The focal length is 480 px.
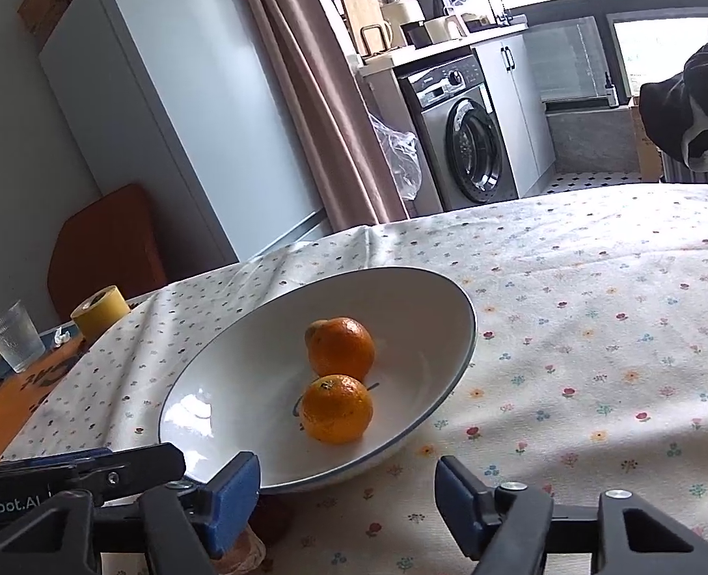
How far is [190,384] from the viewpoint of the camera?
1.061 feet

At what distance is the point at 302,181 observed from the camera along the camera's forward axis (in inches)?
50.79

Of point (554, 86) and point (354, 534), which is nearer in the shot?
point (354, 534)

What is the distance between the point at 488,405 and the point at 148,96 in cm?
104.1

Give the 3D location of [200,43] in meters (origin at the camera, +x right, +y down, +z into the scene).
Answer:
(-0.364, -0.605, 1.036)

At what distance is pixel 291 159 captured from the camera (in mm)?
1261

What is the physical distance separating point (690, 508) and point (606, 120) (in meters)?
2.671

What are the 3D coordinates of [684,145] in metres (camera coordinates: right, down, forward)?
(0.750, -0.350, 0.887)

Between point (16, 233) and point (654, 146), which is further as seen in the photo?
point (654, 146)

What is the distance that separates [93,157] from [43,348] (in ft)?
2.624

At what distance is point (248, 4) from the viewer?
112.9 cm

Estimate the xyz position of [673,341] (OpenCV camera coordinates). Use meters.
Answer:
(0.183, 0.025, 0.234)

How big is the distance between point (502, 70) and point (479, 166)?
636 millimetres

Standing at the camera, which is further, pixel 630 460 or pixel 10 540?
pixel 630 460

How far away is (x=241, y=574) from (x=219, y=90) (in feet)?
3.664

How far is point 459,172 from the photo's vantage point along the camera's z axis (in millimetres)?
1814

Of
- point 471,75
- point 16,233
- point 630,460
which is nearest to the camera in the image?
point 630,460

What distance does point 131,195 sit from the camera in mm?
1169

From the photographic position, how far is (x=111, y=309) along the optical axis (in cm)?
60.3

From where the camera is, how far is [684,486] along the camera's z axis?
0.160 metres

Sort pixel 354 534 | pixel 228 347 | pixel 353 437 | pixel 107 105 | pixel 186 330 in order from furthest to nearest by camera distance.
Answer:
pixel 107 105 > pixel 186 330 > pixel 228 347 > pixel 353 437 > pixel 354 534

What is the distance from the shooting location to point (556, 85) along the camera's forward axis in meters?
2.490
